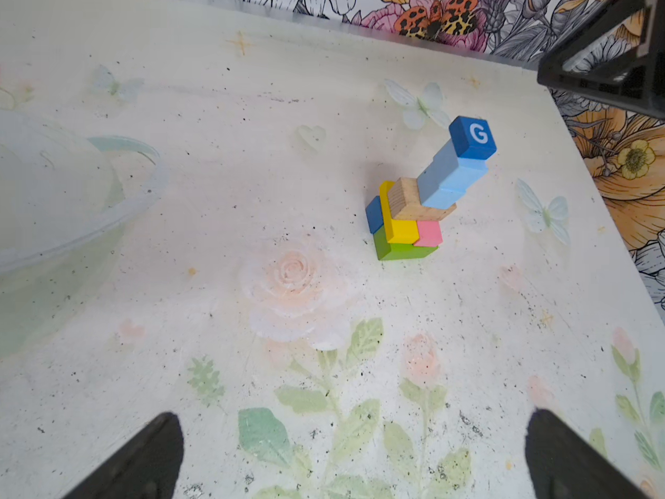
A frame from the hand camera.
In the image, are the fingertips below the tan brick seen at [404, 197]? yes
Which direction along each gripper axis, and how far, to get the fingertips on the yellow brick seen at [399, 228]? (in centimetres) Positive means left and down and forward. (-4.6, 6.8, 25.5)
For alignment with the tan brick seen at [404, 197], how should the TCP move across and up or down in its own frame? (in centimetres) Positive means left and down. (-4.9, 3.4)
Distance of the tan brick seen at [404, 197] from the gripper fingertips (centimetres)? 25.7
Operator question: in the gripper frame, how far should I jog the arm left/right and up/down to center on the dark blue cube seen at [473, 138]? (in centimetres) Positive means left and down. (-9.7, -2.2)
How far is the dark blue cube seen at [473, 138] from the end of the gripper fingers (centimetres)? 24.4
